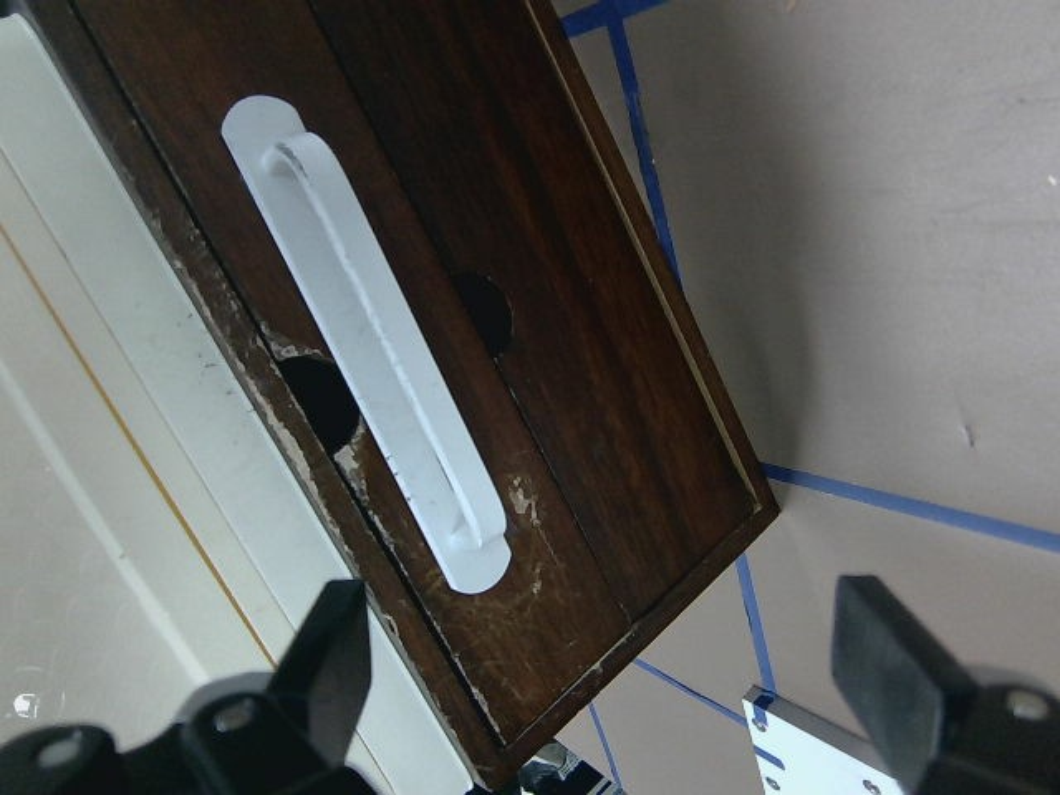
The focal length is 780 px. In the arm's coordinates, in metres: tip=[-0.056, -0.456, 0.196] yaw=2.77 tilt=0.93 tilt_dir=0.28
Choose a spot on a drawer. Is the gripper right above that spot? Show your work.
Drawer: at (457, 116)
Where the gripper would land: (1017, 234)
Offset right in the image: about -0.200 m
Offset up in the image: about 0.010 m
Image right, in the arm's axes = (cos(yaw), sin(yaw)) = (cos(2.77), sin(2.77)) = (-0.932, 0.363)
Image up, in the arm's axes = (-sin(yaw), cos(yaw)) = (-0.363, -0.932)
Move = offset right * image right + offset up * image up = -0.200 * (-0.932, 0.363) + 0.010 * (-0.363, -0.932) = (0.183, -0.082) m
Goal = tip + move = (-0.056, -0.456) + (0.183, -0.082) = (0.127, -0.538) m
Distance to move = sqrt(0.183^2 + (-0.082)^2) = 0.201 m
Lined up (within 0.02 m)? 0.201 >= 0.02, so no
